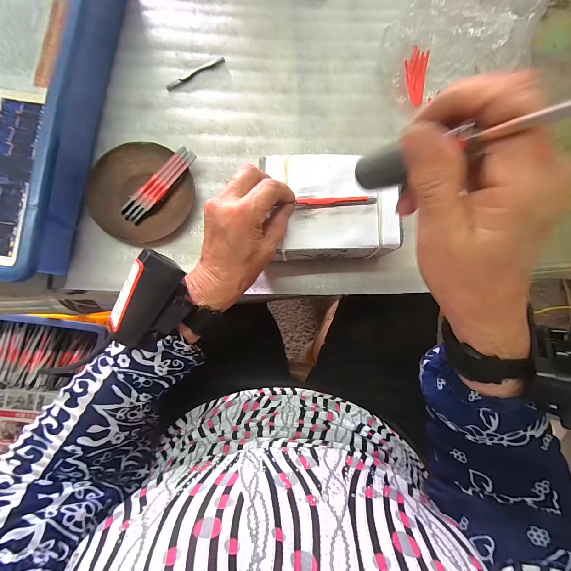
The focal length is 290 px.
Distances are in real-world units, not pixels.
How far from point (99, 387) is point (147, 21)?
0.434 meters

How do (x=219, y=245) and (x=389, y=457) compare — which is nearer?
(x=219, y=245)

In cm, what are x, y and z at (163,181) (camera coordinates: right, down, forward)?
(-13.8, -11.9, 32.3)

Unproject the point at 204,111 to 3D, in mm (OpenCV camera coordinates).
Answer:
(-100, -214, 350)

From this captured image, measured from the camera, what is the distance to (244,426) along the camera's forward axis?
0.908ft

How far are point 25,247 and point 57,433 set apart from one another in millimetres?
160

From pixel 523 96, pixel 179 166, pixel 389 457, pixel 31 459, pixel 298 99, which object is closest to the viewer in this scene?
pixel 523 96

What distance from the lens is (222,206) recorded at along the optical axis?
8.76 inches

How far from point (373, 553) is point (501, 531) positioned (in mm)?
112

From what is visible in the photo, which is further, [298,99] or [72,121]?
[298,99]

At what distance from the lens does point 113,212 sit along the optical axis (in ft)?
1.063

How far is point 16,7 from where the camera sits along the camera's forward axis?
345mm

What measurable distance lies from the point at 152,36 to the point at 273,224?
1.025 ft

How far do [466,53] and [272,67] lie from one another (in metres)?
0.254

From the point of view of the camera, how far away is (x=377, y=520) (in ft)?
0.595

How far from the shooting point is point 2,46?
1.117 ft

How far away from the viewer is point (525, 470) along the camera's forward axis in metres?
0.209

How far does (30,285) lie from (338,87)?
1.412ft

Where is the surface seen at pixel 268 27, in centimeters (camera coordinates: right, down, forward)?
(-2.3, -33.2, 36.7)

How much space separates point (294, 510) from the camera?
0.184 m

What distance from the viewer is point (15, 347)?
519 mm

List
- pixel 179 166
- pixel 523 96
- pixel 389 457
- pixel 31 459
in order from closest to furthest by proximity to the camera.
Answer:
pixel 523 96 < pixel 31 459 < pixel 389 457 < pixel 179 166

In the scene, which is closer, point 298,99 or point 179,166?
point 179,166
